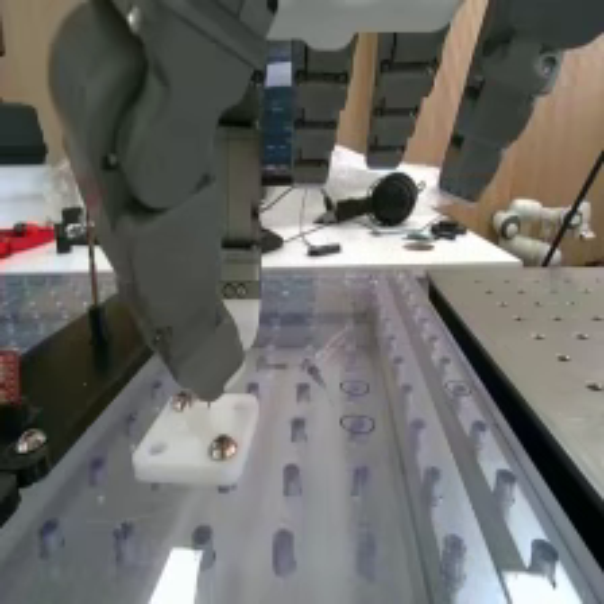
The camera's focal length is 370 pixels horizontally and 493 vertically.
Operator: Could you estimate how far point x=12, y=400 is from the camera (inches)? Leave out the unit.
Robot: 5.9
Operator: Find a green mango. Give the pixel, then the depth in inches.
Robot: not found
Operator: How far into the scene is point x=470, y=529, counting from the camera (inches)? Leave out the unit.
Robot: 4.3
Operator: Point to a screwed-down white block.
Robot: x=173, y=462
